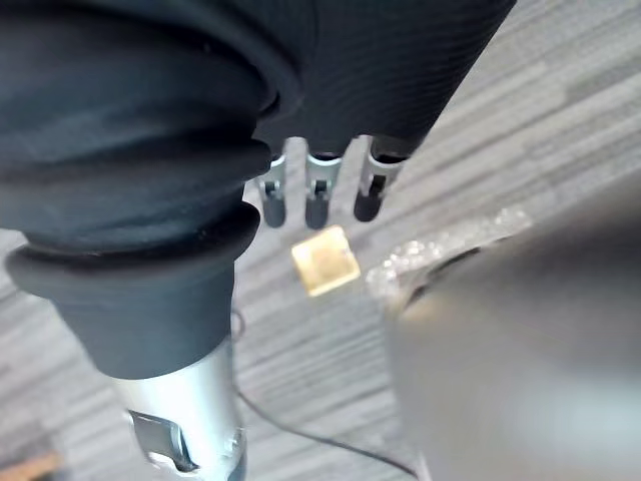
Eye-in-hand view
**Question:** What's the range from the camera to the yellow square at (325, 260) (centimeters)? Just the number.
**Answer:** 61.5

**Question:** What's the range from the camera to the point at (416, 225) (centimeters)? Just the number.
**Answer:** 57.1

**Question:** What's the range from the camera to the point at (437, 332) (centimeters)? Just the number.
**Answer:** 10.9

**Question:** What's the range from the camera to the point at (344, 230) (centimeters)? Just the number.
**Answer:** 60.9

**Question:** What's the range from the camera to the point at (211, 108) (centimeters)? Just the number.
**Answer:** 4.7

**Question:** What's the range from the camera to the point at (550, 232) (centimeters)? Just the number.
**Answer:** 8.4

